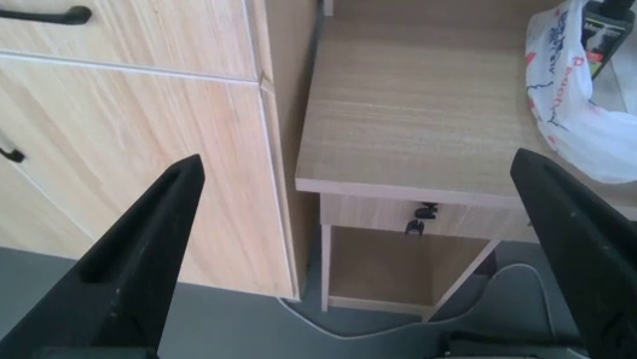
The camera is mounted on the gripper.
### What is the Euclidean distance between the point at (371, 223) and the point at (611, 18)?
411 millimeters

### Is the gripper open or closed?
The gripper is open.

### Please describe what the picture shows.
The picture shows light wood-look furniture, with a cabinet on the left and a desk-like surface on the right bearing a white plastic bag with red print and a dark bottle.

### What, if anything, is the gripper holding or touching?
The gripper does not appear to be holding or touching anything.

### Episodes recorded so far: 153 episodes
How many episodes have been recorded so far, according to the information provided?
A total of 153 episodes have been recorded so far.

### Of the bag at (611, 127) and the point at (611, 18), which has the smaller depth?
The bag

